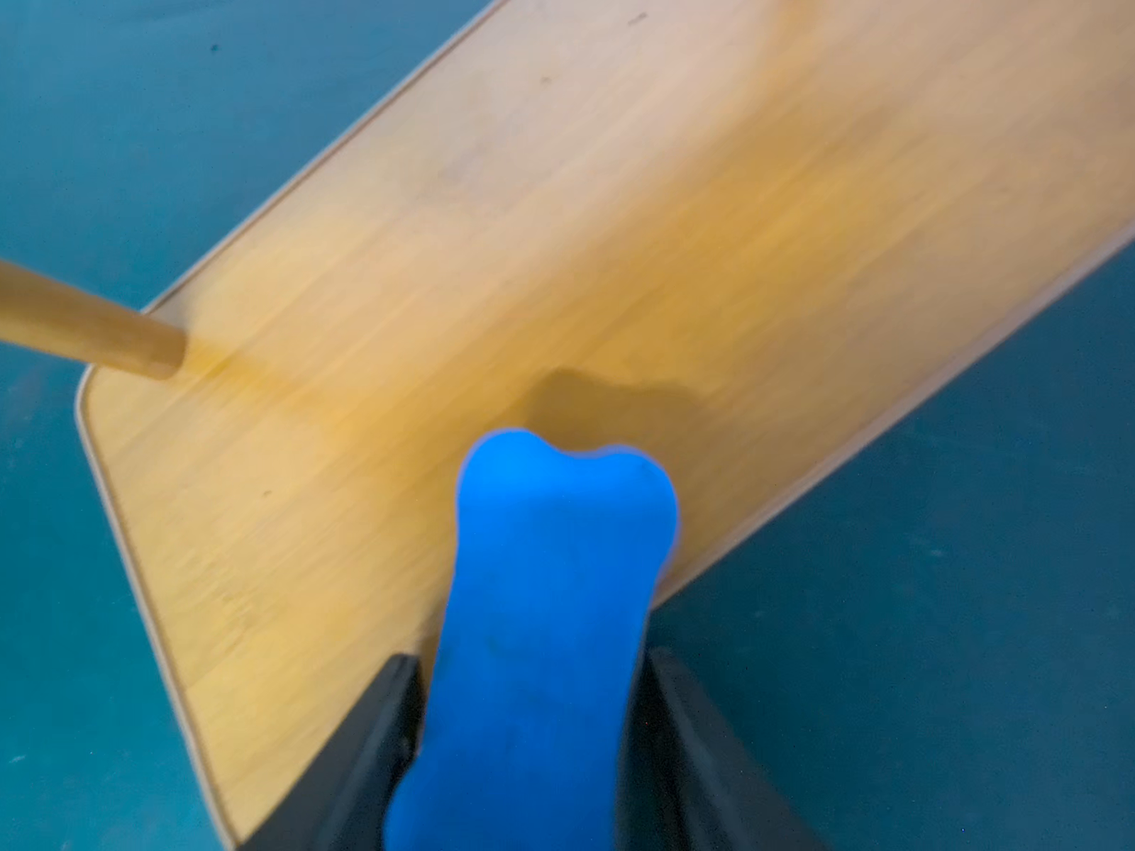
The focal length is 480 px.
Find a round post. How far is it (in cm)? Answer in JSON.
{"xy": [10, 303], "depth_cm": 9.7}
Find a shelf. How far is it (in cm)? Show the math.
Location: (563, 257)
Opposite edges: (429, 63), (776, 512)
Size in the image = √((776 − 429)² + (512 − 63)²) = 567 px
Real size ≈ 14.5 cm
Depth = focal length × real size / size in the image = 480 × 14.5 / 567 = 12.3 cm
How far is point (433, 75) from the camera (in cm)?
13.9
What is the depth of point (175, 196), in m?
0.161
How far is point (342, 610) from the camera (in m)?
0.113
